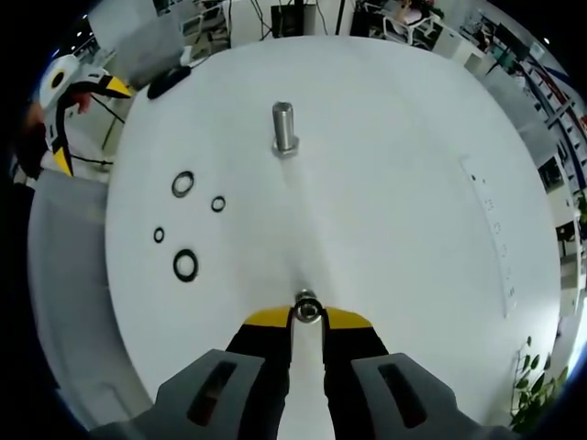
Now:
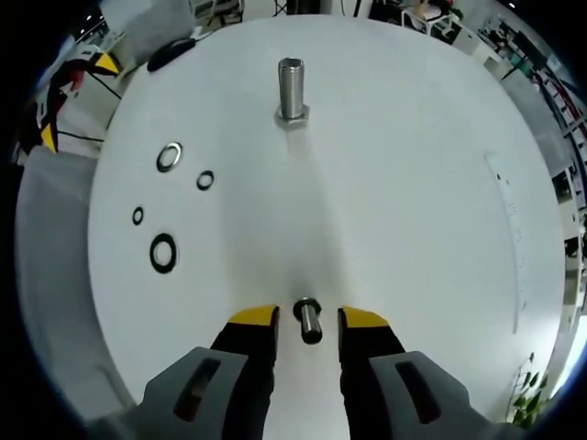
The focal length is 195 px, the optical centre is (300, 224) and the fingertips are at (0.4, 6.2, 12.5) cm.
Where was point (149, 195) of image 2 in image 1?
[168, 217]
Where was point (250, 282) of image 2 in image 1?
[261, 288]
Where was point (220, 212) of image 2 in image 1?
[232, 231]
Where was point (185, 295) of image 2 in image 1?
[207, 300]
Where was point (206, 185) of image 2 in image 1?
[219, 208]
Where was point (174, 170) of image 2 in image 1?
[189, 195]
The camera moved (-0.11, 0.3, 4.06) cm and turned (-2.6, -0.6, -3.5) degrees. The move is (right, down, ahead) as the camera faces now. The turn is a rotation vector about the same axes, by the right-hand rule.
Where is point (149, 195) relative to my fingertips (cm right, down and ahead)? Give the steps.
In image 1: (168, 217)
Lens distortion: too large to triangulate
Depth by eye ~ 14.9 cm
Right of the camera ~ -14.9 cm
Down from the camera ~ -2.8 cm
Offset = (right, down, depth) - fingertips = (-14.9, -2.8, 14.9) - (0.4, 6.2, 12.5) = (-15.3, -9.0, 2.4) cm
Would closing now pinch that exact spot? no
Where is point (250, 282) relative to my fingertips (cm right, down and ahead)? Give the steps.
In image 1: (261, 288)
Lens distortion: small
With the camera's turn undone = (261, 288) rotated by (2.6, 0.6, 3.5) degrees = (260, 276)
Shift in x = 260 - 250 = 10 px
Pixels from centre = 260 - 300 = -40 px
Depth = (focal length * move right - pixels from centre * move ahead) / shift = (195 * (-0.11) - (-40) * 4.06) / 10 = (-21.45 - (-162.4)) / 10 = 140.95 / 10 = 14.1 cm
Right of the camera ~ -3.8 cm
Down from the camera ~ 4.5 cm
Offset = (right, down, depth) - fingertips = (-3.8, 4.5, 14.1) - (0.4, 6.2, 12.5) = (-4.2, -1.7, 1.6) cm
Would closing now pinch that exact spot? no
